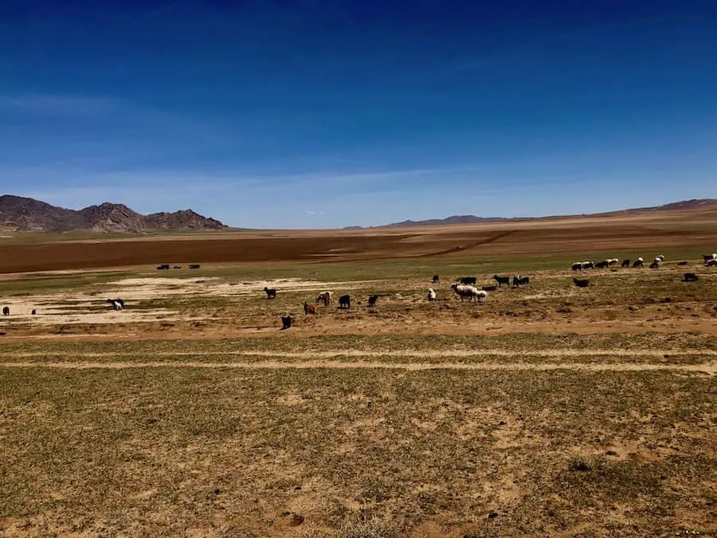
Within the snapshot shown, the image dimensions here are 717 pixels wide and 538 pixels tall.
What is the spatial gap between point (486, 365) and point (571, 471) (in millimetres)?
8674

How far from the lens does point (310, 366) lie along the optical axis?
69.6 feet

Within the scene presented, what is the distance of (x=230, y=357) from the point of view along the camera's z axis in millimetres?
23453

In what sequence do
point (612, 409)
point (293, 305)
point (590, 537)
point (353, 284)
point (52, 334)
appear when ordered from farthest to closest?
point (353, 284) → point (293, 305) → point (52, 334) → point (612, 409) → point (590, 537)

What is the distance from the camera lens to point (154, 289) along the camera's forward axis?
184ft

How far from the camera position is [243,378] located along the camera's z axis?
19.7 m

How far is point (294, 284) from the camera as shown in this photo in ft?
181

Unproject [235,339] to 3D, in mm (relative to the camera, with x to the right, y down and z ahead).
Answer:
(-7472, 4304, 28000)

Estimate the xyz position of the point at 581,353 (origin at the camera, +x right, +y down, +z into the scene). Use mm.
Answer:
(10098, 3816, 20844)

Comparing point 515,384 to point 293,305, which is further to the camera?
point 293,305

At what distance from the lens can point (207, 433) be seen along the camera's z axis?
1427cm

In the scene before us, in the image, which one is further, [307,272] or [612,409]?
[307,272]

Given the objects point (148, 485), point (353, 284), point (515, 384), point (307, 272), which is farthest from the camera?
point (307, 272)

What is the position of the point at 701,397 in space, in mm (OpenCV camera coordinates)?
(11252, 4208, 15133)

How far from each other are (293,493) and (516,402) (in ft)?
27.4

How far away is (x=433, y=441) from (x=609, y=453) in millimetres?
4538

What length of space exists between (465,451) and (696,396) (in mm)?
8726

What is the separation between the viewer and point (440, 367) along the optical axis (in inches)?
789

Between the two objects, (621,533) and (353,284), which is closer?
(621,533)

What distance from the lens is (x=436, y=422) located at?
1442cm

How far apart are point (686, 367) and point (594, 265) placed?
44.6m

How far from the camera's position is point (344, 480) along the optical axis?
37.1 ft

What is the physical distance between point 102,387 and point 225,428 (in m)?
7.75
